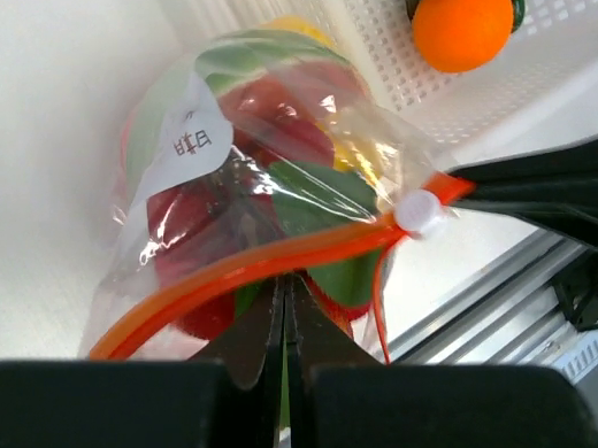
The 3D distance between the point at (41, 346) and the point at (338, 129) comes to 10.0 in.
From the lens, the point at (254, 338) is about 3.6 in away.
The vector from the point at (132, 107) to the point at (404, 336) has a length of 11.8 in.
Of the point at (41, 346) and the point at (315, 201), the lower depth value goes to the point at (315, 201).
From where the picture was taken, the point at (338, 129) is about 7.2 in away.
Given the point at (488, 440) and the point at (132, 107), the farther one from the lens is the point at (132, 107).
